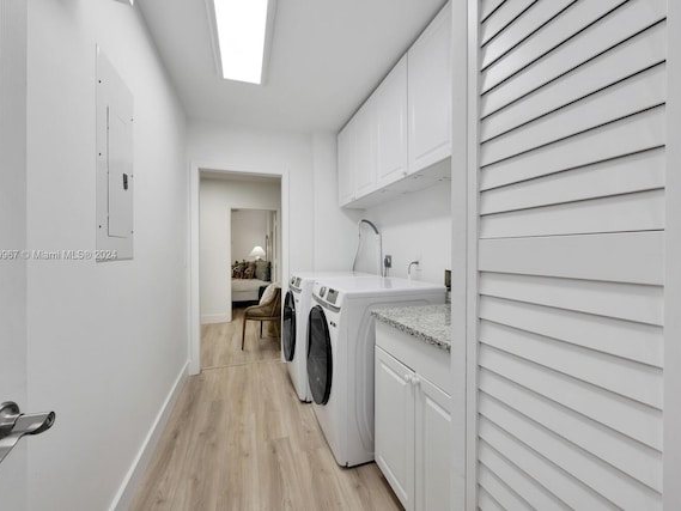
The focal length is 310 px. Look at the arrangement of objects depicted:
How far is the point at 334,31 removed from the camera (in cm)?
176

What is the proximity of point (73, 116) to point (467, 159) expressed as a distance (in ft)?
4.05

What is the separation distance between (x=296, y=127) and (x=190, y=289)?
1890 mm

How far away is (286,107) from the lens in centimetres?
267

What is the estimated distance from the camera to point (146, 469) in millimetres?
1663

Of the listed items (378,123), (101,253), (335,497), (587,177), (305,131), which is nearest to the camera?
(587,177)

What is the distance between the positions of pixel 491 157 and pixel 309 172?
2745mm

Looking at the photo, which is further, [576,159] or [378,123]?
[378,123]

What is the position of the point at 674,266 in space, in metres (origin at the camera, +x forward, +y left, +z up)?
(0.38, -0.43, -0.01)

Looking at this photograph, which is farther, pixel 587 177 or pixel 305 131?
pixel 305 131

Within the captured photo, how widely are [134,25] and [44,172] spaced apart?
1154mm

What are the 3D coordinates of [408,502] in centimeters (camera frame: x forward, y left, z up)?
(126, -29, -102)

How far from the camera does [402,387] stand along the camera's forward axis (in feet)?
4.29

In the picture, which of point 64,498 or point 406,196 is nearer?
point 64,498

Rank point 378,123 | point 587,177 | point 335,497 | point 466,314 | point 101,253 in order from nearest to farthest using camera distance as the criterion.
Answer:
point 587,177 < point 466,314 < point 101,253 < point 335,497 < point 378,123

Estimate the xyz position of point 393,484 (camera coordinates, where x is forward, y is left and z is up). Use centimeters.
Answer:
(140, -24, -105)

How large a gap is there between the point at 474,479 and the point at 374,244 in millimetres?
2457

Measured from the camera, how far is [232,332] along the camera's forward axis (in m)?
4.49

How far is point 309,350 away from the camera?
7.19 feet

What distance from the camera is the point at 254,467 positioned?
1.70 m

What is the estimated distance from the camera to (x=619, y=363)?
450 mm

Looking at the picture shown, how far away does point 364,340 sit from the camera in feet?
5.51

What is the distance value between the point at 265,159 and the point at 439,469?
9.53 ft
